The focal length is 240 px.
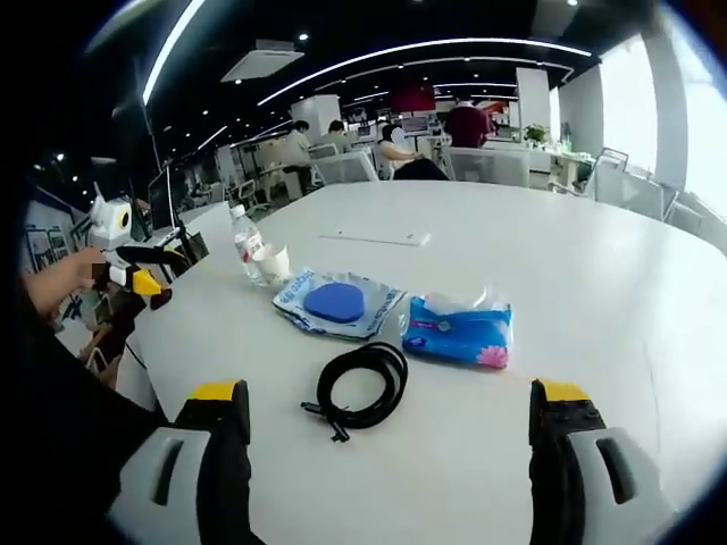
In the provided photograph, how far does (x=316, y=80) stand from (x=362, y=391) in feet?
19.331

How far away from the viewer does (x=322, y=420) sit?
0.760 ft

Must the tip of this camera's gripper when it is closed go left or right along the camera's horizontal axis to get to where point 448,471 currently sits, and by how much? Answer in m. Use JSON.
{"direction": "right", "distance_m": 0.051}

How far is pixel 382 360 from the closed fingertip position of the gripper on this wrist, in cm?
16.9

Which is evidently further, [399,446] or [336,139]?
[336,139]

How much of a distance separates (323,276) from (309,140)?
3.663m

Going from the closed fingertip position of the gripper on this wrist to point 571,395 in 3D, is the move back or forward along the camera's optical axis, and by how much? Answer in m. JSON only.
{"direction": "back", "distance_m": 0.065}

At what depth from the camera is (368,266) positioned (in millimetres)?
486

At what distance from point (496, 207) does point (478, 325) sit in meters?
0.546

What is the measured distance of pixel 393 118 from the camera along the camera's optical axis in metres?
3.010

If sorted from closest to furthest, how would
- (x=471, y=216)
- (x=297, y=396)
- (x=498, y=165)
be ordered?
(x=297, y=396) < (x=471, y=216) < (x=498, y=165)

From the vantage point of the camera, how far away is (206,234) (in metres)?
1.684

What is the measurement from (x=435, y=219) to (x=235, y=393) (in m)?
0.636

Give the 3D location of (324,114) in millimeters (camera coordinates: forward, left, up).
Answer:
(4308, 1324, 3626)

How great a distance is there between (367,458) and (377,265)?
0.359m

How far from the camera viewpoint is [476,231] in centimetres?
55.7

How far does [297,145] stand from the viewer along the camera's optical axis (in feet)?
10.193

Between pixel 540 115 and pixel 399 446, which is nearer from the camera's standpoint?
pixel 399 446

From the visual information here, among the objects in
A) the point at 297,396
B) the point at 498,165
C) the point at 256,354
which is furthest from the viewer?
the point at 498,165

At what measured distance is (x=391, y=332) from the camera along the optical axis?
1.098ft

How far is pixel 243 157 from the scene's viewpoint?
14.411ft

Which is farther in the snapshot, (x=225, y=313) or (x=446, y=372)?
(x=225, y=313)

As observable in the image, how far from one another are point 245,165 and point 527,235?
590.7cm

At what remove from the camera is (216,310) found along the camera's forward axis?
430 millimetres

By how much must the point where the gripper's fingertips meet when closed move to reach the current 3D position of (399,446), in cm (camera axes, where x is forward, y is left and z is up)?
(7.2, -0.4, -11.7)

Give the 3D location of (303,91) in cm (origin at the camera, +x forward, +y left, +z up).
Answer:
(408.9, 185.9, 431.6)

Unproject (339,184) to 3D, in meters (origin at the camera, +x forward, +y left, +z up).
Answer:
(1.250, 0.249, 0.517)
